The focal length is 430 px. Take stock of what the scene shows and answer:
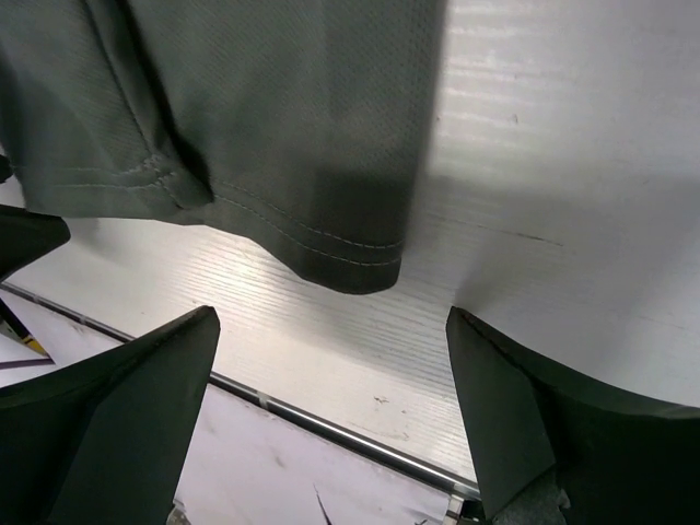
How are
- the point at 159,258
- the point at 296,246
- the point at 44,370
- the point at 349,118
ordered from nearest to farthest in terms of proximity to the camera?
the point at 349,118
the point at 296,246
the point at 159,258
the point at 44,370

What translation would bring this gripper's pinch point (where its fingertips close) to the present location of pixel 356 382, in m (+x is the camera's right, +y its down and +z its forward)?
(0.009, 0.038, 0.056)

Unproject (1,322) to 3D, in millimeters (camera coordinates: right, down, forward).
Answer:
(-326, 50, 396)

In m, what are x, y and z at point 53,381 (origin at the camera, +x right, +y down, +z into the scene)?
(-0.057, 0.022, 0.081)

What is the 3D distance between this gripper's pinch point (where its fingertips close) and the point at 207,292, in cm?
9.1

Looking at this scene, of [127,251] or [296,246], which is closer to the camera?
[296,246]

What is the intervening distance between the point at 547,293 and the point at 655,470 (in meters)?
0.078

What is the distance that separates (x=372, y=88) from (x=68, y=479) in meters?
0.100

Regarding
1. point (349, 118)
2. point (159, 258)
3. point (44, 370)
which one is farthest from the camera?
point (44, 370)

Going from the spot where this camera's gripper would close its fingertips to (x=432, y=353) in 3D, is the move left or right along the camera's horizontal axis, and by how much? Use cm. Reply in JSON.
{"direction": "right", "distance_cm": 3.8}

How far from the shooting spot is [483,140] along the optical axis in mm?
106

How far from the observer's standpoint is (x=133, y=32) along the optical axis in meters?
0.123

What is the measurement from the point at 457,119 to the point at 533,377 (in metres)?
0.063

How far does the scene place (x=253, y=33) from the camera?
108 millimetres

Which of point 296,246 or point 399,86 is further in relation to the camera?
point 296,246

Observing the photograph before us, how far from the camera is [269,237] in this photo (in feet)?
0.481

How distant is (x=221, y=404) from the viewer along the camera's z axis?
289 millimetres

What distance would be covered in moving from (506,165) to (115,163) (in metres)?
0.124

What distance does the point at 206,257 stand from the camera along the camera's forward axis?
0.633 ft

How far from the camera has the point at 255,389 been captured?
263mm

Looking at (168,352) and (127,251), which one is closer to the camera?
(168,352)

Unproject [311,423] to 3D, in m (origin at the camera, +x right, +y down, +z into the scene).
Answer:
(-0.024, 0.093, 0.258)

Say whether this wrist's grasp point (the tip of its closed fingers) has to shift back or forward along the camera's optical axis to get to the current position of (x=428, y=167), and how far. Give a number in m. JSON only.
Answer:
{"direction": "back", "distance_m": 0.032}

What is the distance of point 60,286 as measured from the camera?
0.295 m

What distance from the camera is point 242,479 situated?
0.402 m

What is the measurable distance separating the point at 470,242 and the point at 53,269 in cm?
28.0
